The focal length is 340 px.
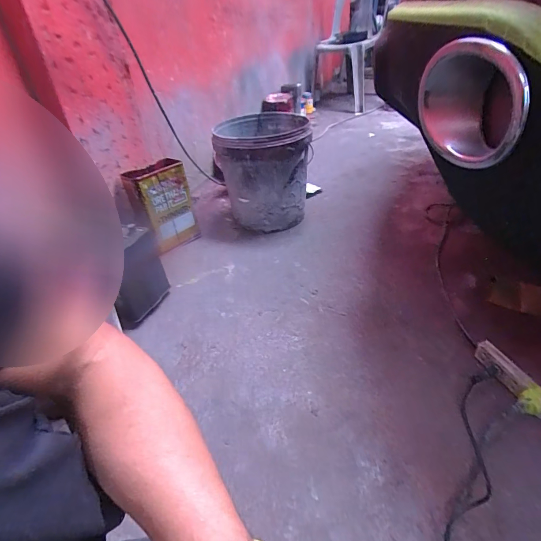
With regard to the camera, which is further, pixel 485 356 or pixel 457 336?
pixel 457 336

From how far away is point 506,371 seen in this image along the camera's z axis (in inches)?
24.18

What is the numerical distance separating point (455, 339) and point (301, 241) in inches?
20.88

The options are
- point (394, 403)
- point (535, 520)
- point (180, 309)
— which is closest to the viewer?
point (535, 520)

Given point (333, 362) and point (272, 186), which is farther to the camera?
point (272, 186)

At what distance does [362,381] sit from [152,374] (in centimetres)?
47.6

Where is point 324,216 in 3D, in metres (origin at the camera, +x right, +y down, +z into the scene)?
(0.201, -0.201, 1.253)

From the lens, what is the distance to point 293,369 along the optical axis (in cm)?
69.8

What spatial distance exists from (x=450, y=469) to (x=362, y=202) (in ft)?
3.182

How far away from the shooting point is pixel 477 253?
36.86 inches

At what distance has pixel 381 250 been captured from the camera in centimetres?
104.5

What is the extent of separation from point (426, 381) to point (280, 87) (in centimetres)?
188.8

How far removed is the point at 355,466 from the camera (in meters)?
0.536

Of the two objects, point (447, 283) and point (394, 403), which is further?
point (447, 283)

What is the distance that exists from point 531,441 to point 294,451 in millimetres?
381

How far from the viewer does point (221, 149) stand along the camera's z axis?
0.974 meters

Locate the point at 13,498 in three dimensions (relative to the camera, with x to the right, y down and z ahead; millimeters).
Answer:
(-130, 115, 170)

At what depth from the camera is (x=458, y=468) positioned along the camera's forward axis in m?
0.517

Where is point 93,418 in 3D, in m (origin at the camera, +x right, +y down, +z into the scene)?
(-0.139, 0.116, 0.265)

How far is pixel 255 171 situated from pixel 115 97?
418 millimetres

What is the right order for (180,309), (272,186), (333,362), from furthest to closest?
(272,186) > (180,309) > (333,362)

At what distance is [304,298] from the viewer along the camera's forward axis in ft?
2.850

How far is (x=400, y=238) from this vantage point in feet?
3.523
